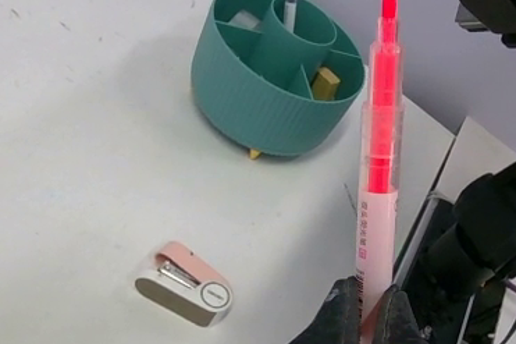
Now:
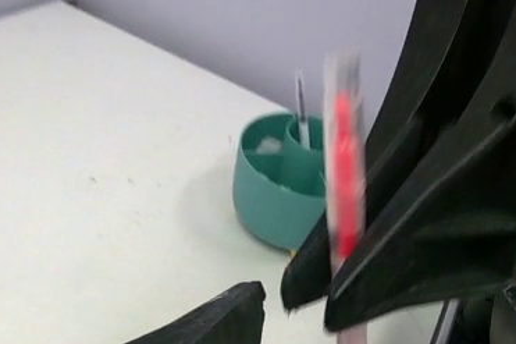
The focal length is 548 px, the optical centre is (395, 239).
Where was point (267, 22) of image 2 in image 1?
out of view
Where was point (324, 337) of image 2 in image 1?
[276, 253]
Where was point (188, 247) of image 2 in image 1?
[129, 121]
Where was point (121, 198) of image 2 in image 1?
[50, 44]
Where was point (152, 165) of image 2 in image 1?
[94, 11]
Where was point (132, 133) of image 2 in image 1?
out of view
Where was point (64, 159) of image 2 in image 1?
out of view
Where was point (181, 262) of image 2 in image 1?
[119, 137]
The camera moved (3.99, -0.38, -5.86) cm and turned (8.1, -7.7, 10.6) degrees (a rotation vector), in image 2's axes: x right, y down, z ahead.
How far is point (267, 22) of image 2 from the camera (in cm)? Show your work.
Match in image 1: out of view, so can't triangulate
Depth by eye ~ 77.4 cm
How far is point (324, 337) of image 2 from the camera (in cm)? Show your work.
Match in image 1: (276, 253)
Lens distortion: small
With the camera's turn undone = (276, 253) rotated by (-8.1, 7.7, -10.6) degrees = (362, 345)
Parallax in x = 362 - 324 = 38 px
Pixels from centre = 362 - 395 = -33 px
Depth = (focal length * move right - pixels from centre * move ahead) / parallax = (548 * 3.99 - (-33) * (-5.86)) / 38 = (2186.52 - 193.38) / 38 = 1993.14 / 38 = 52.5 cm
